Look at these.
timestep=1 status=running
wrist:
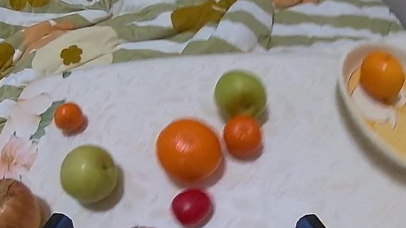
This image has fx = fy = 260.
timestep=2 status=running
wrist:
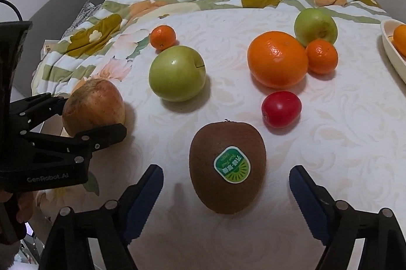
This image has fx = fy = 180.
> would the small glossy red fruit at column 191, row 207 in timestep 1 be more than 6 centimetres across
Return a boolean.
False
